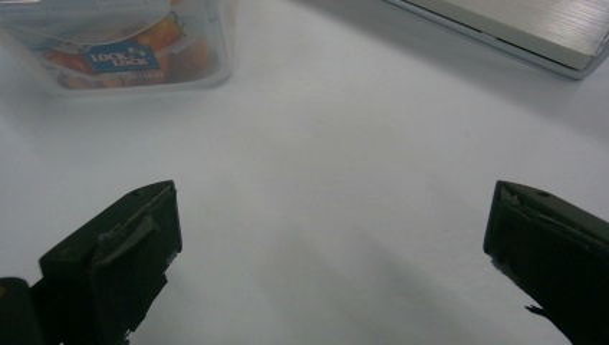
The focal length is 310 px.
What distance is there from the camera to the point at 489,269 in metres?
0.13

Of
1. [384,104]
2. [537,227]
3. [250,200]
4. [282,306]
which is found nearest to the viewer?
[537,227]

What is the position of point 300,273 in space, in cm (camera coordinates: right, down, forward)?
(-0.1, 4.2, 12.8)

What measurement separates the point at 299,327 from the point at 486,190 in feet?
0.35

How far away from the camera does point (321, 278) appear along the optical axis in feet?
0.42

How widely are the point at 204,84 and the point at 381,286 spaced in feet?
0.49

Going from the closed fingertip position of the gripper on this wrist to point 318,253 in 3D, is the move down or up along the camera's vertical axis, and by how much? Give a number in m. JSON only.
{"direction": "down", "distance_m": 0.028}

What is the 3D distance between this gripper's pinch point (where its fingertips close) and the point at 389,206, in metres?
0.04

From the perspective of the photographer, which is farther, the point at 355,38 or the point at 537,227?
the point at 355,38

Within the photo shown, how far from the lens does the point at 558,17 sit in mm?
197

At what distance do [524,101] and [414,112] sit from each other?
66 mm

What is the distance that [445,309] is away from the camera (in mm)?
120

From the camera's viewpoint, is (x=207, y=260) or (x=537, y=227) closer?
(x=537, y=227)

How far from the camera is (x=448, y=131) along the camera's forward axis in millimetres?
168

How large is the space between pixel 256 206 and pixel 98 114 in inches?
4.35

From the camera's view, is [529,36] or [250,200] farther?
[529,36]

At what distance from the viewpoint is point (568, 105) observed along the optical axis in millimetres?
177

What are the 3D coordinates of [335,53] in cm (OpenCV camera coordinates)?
(2.1, -7.7, 20.4)

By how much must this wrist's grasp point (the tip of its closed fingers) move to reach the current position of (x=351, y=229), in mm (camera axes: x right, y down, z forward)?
(12, 19, 26)

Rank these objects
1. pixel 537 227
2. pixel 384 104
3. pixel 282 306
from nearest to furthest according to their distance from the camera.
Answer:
1. pixel 537 227
2. pixel 282 306
3. pixel 384 104

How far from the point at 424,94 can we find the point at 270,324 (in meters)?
0.15

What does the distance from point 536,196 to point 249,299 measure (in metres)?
0.10

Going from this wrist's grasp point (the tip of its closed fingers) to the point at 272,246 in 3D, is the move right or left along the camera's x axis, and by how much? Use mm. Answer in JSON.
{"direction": "left", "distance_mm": 22}

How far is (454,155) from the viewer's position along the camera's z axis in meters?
0.16

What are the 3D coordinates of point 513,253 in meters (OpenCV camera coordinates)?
(0.052, 0.020, 0.077)

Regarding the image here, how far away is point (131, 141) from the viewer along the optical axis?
16.5cm

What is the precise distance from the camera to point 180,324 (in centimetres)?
11.8
